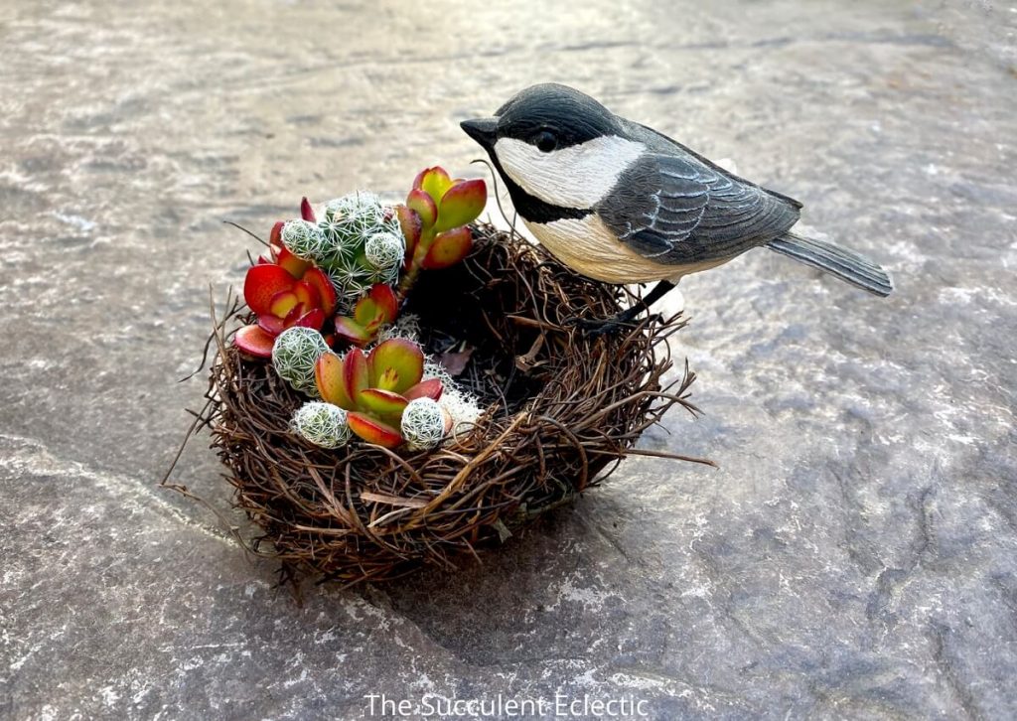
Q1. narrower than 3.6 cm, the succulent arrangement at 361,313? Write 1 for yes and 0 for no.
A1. 0

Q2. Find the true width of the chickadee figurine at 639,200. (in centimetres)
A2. 5.2

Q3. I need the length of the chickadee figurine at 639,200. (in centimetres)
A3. 11.9

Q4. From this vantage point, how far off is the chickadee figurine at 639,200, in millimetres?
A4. 370

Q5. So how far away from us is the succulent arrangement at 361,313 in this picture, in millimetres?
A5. 386

